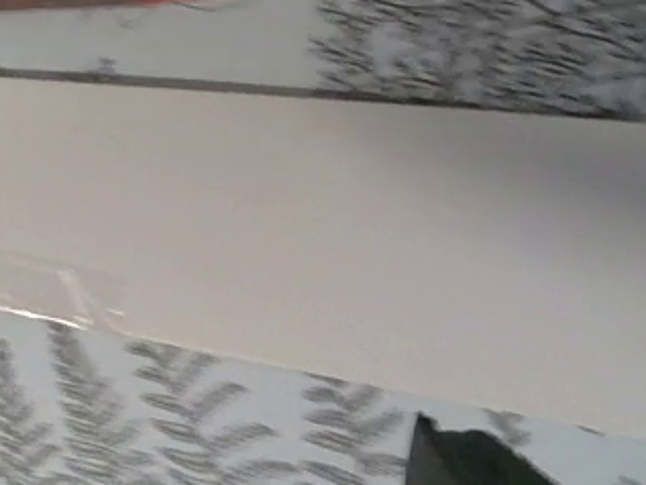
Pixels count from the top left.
The picture puts the spot at pixel (x=394, y=361) at a depth of 16.2 centimeters.
In camera coordinates, the spot at pixel (x=217, y=225) has a depth of 16.7 centimeters.
The depth of the spot at pixel (x=255, y=245) is 16.5 centimeters.
The camera is separated from the spot at pixel (x=223, y=184) by 16.6 centimeters.
The range from the camera to the spot at pixel (x=239, y=212) is 16.6 centimeters.
The distance from the camera to the spot at pixel (x=41, y=378) is 18.2 centimeters.
Looking through the camera, the spot at pixel (x=378, y=451) is about 16.4 centimeters away.
A string stretched from the spot at pixel (x=378, y=451) to the spot at pixel (x=41, y=378) would measure 7.2 centimeters.
